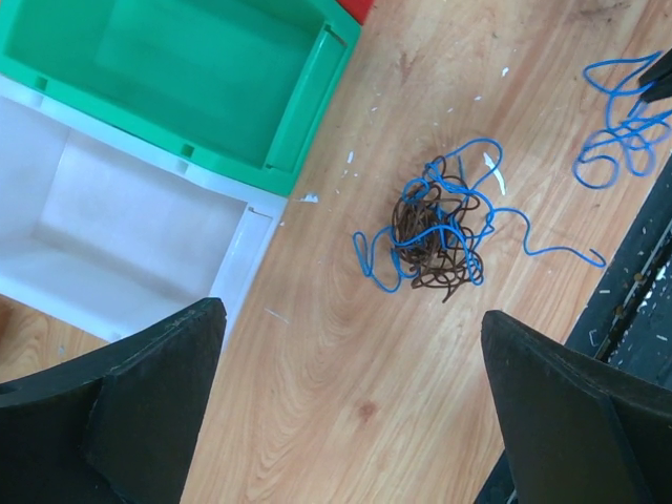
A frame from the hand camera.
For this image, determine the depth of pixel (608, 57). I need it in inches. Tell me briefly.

From the viewpoint of this photo, pixel (608, 57) is 12.3 in away.

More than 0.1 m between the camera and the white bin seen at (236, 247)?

yes

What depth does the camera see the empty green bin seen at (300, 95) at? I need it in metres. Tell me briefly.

Looking through the camera, the empty green bin seen at (300, 95) is about 0.285 m away.

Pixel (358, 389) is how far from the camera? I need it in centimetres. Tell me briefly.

The distance between the lens and pixel (358, 389) is 35.8 cm.

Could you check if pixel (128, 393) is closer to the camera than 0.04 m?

no

